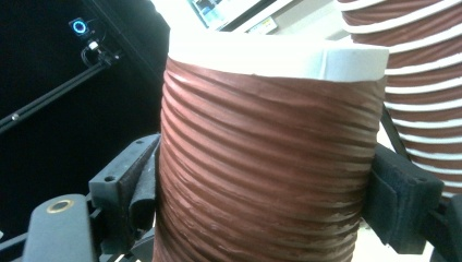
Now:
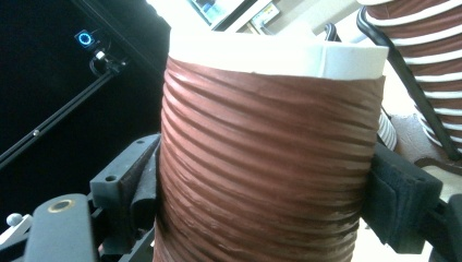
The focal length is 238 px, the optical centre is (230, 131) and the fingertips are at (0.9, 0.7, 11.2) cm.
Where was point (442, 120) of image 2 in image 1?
[399, 131]
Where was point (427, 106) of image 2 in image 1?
[387, 116]
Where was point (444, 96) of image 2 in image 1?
[403, 108]
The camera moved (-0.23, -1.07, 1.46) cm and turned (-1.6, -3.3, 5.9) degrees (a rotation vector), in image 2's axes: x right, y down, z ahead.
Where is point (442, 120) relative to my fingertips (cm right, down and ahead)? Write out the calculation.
Match in image 1: (399, 131)
Lens distortion: small
With the camera's turn undone = (399, 131) rotated by (1.6, 3.3, -5.9) degrees = (419, 105)
Parallax in x = 419 - 442 = -23 px
Pixels from centre = 419 - 230 = 189 px
Depth = (focal length · move right - pixels from centre · move ahead) / parallax = (238 · (-0.23) - 189 · 1.46) / (-23) = (-54.74 - 275.94) / (-23) = -330.68 / (-23) = 14.4 cm
Right of the camera ≈ 13.0 cm
Down from the camera ≈ -0.7 cm
Offset = (right, down, depth) - fingertips = (13.0, -0.7, 14.4) - (0.9, 0.7, 11.2) = (12.1, -1.4, 3.2) cm
Between the fingers? no
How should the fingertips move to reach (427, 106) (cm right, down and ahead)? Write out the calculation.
Match in image 1: (387, 116)
Lens distortion: small
With the camera's turn undone = (387, 116) rotated by (1.6, 3.3, -5.9) degrees = (405, 91)
Parallax in x = 405 - 427 = -22 px
Pixels from centre = 405 - 230 = 175 px
Depth = (focal length · move right - pixels from centre · move ahead) / parallax = (238 · (-0.23) - 175 · 1.46) / (-22) = (-54.74 - 255.5) / (-22) = -310.24 / (-22) = 14.1 cm
Right of the camera = (x - centre x) · depth / focal length = (427 - 230) · 14.1 / 238 = 11.7 cm
Down from the camera = (y - centre y) · depth / focal length = (106 - 131) · 14.1 / 238 = -1.5 cm
Offset = (right, down, depth) - fingertips = (11.7, -1.5, 14.1) - (0.9, 0.7, 11.2) = (10.8, -2.2, 2.9) cm
Between the fingers? no
